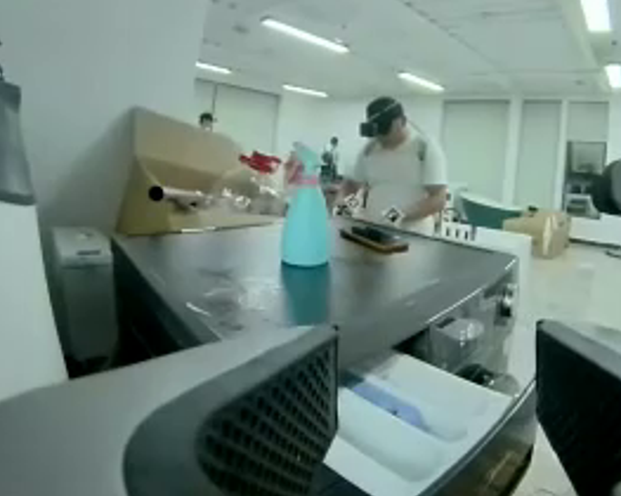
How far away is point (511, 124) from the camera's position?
15.377ft

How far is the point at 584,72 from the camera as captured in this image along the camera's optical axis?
3.399 meters

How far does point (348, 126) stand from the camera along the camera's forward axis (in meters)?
5.575

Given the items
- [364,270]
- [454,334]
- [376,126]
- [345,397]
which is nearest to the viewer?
[345,397]

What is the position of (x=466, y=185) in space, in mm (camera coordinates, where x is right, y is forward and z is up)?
(2504, 5405, 957)

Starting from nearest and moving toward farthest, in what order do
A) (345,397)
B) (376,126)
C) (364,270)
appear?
1. (345,397)
2. (364,270)
3. (376,126)

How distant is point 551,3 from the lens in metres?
2.126

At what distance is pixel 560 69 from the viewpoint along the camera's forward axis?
141.87 inches

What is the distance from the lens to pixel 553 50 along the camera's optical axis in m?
3.058

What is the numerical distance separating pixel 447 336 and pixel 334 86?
5.646 meters

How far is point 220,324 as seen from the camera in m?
0.413

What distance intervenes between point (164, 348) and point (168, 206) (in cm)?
58.8

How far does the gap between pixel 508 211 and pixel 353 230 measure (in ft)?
16.675

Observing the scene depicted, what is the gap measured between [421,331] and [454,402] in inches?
3.63

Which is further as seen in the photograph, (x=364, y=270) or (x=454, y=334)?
(x=364, y=270)

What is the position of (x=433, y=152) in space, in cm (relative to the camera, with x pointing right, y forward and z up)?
(56.1, 156.6, 43.9)

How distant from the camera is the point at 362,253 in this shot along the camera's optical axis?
27.58 inches

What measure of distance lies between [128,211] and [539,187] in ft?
18.102

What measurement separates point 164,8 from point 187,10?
0.139 m

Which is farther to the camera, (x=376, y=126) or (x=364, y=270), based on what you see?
(x=376, y=126)

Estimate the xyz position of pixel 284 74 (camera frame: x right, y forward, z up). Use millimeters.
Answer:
(-542, 5399, 2688)

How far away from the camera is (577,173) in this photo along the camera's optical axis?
4.473 meters
